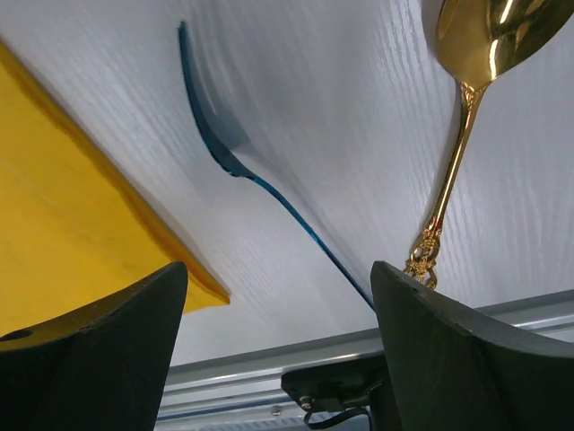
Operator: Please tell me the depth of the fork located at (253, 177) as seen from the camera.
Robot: Depth: 14.9 cm.
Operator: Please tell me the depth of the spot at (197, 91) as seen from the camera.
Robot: Depth: 13.6 cm.
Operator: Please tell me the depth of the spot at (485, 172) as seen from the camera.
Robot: Depth: 15.9 cm.
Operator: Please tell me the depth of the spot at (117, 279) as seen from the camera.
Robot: Depth: 21.5 cm.
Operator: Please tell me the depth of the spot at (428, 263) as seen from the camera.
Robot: Depth: 20.0 cm.
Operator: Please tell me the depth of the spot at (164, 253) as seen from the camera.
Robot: Depth: 19.4 cm.
